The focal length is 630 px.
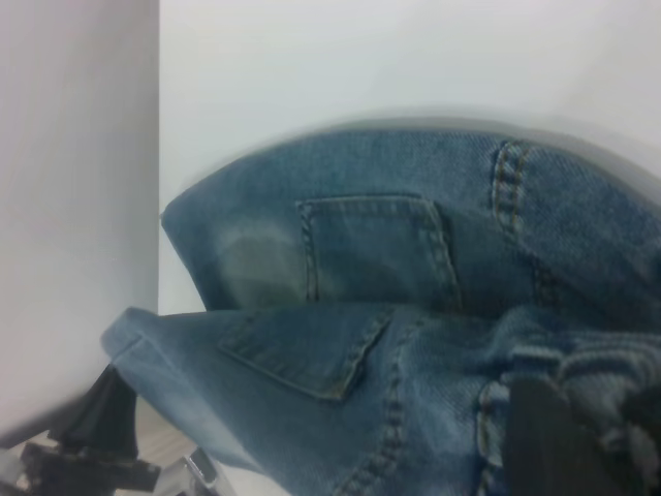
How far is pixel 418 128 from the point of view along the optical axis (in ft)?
0.770

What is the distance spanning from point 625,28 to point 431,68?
0.072m

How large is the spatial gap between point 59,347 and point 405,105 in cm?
73.9

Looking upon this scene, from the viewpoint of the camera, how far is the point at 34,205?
550mm

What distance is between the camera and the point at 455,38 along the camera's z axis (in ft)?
0.669

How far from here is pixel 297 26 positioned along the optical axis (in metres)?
0.274

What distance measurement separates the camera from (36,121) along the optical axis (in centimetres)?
46.8

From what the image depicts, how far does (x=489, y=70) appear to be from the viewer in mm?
198

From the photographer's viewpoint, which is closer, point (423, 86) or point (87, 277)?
point (423, 86)

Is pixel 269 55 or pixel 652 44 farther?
pixel 269 55

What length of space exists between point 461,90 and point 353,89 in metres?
0.061

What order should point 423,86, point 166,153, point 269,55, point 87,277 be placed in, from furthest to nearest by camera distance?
point 87,277, point 166,153, point 269,55, point 423,86

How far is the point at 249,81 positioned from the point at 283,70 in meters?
0.039

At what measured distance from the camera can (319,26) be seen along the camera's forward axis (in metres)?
0.263

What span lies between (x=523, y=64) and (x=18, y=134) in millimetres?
401

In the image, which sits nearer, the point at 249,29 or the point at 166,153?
the point at 249,29

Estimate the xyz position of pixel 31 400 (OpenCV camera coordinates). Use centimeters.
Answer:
(-43.9, 21.7, 94.7)

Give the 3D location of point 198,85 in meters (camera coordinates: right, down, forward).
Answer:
(-0.078, -0.105, 0.390)

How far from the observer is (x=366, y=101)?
25.7 cm

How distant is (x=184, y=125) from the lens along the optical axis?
0.439 metres

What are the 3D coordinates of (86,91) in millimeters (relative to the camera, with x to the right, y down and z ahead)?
(-178, -122, 471)

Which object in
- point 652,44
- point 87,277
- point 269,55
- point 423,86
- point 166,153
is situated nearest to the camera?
point 652,44

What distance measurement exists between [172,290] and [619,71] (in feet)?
1.956
